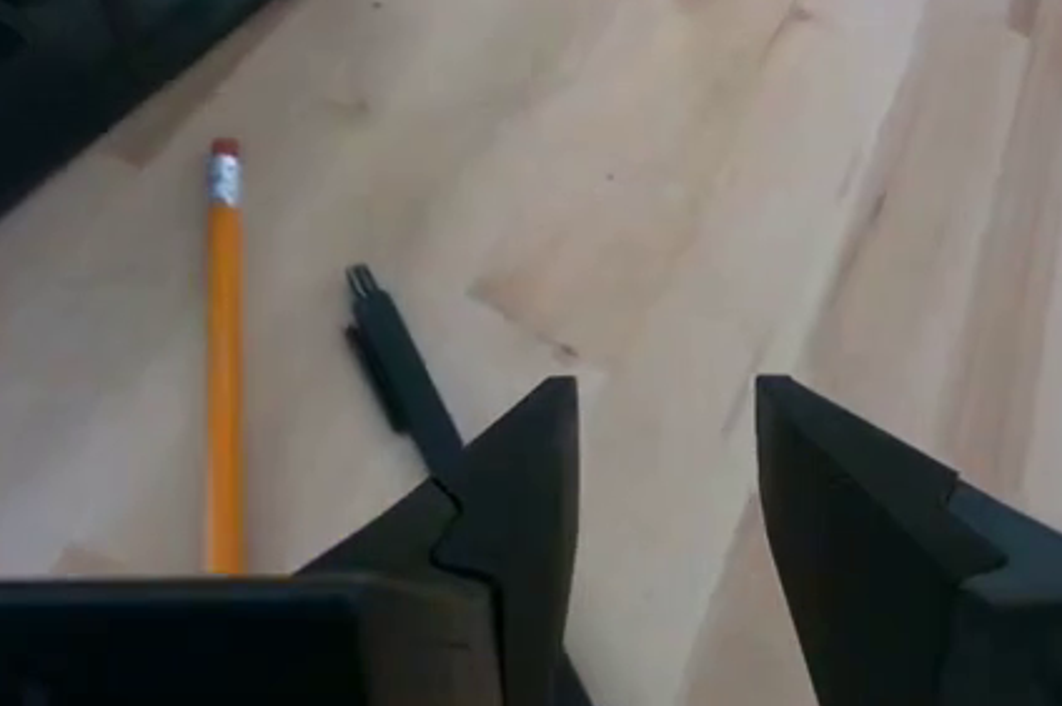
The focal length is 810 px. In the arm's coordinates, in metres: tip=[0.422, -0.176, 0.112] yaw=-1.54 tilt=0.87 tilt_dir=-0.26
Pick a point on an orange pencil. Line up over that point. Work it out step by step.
Orange pencil: at (224, 511)
Spot straight below the gripper: (504, 536)
Error right in the picture: about -0.064 m
Error up in the picture: about 0.003 m
Picture right, in the arm's axes = (cos(yaw), sin(yaw)) = (cos(-1.54), sin(-1.54)) = (0.031, -1.000)
Picture up, in the arm's axes = (-sin(yaw), cos(yaw)) = (1.000, 0.031)
Move = error right * picture right + error up * picture up = -0.064 * (0.031, -1.000) + 0.003 * (1.000, 0.031) = (0.001, 0.064) m
Goal = tip + move = (0.422, -0.176) + (0.001, 0.064) = (0.423, -0.112) m
Distance to move = sqrt(0.001^2 + 0.064^2) = 0.064 m
Already lined up (within 0.02 m)? 0.064 >= 0.02, so no
